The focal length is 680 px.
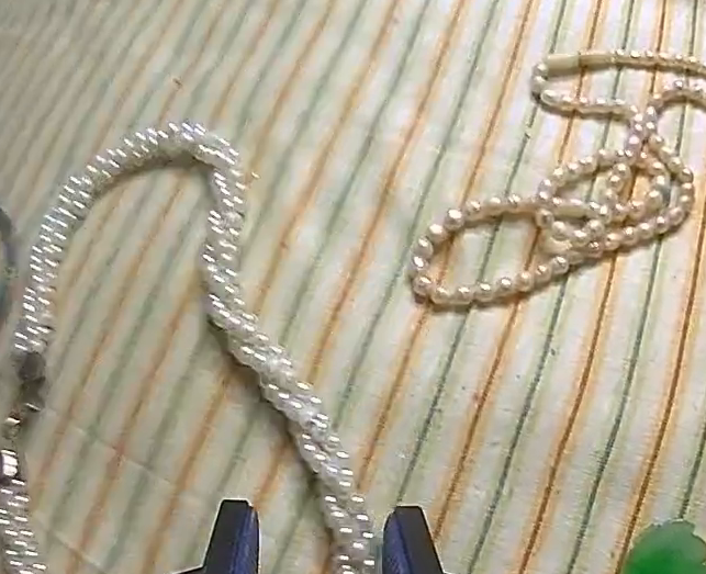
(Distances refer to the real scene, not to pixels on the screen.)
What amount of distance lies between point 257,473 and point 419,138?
8.8 centimetres

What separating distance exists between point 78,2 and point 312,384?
17.7cm

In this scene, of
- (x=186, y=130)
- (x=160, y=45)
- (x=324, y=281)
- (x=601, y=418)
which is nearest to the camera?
(x=601, y=418)

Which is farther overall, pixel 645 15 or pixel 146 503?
pixel 645 15

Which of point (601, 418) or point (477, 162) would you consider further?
point (477, 162)

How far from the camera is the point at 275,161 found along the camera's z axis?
171 mm

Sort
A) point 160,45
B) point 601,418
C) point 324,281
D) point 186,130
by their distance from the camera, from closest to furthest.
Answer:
point 601,418, point 324,281, point 186,130, point 160,45

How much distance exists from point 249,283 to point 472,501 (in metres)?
0.071

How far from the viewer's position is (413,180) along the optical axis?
0.524 feet

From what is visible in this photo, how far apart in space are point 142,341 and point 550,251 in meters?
0.097

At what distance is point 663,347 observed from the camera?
5.11 inches

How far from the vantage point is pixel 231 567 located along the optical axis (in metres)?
0.092

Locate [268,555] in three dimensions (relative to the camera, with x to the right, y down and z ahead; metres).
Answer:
(-0.017, 0.055, 0.129)

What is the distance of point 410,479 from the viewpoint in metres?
0.130

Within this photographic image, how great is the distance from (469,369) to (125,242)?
95 mm

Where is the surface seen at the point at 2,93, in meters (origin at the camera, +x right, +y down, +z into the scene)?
(-0.124, -0.072, 0.212)

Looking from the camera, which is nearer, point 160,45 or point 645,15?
point 645,15

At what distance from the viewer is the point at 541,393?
132 mm

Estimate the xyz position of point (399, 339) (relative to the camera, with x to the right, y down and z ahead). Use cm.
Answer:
(1.0, 1.1, 14.4)

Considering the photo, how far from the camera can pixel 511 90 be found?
165 mm

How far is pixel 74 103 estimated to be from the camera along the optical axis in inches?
7.89

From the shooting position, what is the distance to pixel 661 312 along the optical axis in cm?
13.3

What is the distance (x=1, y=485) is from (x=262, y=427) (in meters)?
0.071
